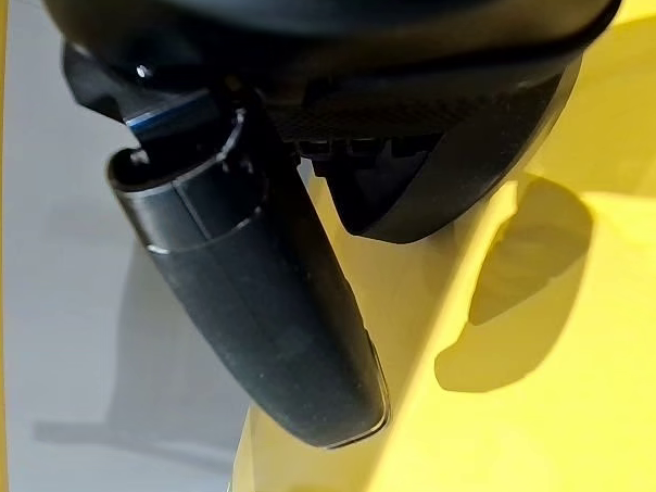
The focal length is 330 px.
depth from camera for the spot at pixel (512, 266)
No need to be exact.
around 5 in
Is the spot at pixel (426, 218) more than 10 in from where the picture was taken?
no
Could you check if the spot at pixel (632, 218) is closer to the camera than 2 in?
no
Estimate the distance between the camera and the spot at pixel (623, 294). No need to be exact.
around 4 in
